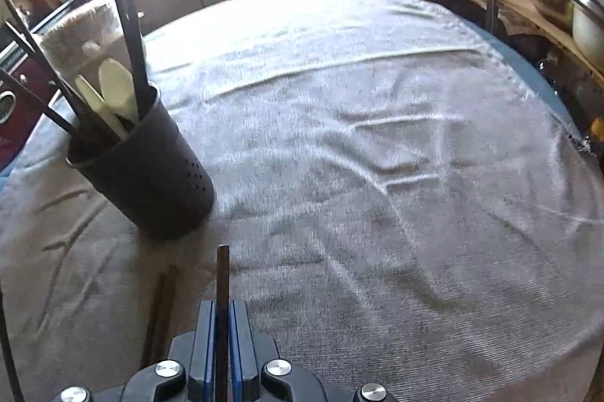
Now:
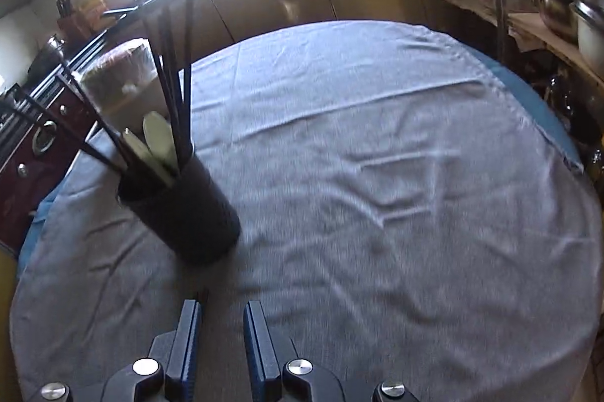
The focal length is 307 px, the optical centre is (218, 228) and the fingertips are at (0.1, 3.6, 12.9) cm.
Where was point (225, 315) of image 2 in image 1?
[198, 301]
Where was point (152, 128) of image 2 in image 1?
[109, 77]
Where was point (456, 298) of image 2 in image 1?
[475, 279]
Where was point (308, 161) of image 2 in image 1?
[293, 120]
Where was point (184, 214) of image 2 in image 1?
[145, 176]
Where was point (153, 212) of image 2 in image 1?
[106, 174]
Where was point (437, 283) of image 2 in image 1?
[453, 262]
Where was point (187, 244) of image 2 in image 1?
[149, 214]
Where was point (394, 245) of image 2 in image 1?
[401, 216]
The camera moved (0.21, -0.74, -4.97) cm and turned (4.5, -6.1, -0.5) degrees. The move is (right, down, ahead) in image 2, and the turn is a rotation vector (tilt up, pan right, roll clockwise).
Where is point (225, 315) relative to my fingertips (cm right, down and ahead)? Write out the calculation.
Match in image 1: (198, 301)
Lens distortion: too large to triangulate
Depth ≈ 25.9 cm
Right of the camera ≈ 0.6 cm
Down from the camera ≈ 7.6 cm
Offset = (right, down, depth) - fingertips = (0.6, 7.6, 25.9) - (0.1, 3.6, 12.9) = (0.5, 4.0, 13.0) cm
Between the fingers? no
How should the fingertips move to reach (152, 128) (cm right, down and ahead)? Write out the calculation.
Match in image 1: (109, 77)
Lens distortion: too large to triangulate
Depth ≈ 27.0 cm
Right of the camera ≈ -6.1 cm
Down from the camera ≈ -9.4 cm
Offset = (right, down, depth) - fingertips = (-6.1, -9.4, 27.0) - (0.1, 3.6, 12.9) = (-6.2, -13.0, 14.1) cm
Between the fingers? no
